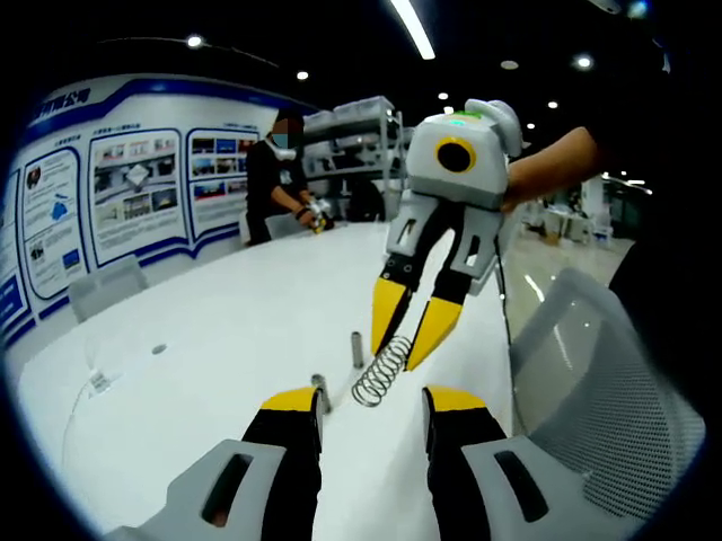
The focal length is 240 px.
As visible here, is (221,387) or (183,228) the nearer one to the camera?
(221,387)

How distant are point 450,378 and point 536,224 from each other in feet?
18.381

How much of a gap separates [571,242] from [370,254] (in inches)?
205.84

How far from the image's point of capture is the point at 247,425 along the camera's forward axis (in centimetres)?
21.8

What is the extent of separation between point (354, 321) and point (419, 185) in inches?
12.78

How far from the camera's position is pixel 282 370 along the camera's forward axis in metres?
0.321

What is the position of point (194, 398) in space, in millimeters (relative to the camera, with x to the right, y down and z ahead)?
(-248, 175, 241)

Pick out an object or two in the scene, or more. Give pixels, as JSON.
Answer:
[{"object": "spring", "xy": [379, 372]}]

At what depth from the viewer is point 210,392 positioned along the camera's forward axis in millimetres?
258

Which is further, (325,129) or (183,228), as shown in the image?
(325,129)

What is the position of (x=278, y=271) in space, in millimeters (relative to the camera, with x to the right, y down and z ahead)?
(-307, -17, 776)

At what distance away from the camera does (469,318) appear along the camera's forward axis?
0.433 metres

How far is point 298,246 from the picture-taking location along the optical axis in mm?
1134

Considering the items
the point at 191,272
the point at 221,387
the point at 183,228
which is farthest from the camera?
the point at 183,228

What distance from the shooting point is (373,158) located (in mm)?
2216

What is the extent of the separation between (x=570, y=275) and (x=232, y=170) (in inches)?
106.15

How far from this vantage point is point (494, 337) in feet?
1.194

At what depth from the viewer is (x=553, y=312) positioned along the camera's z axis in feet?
0.889
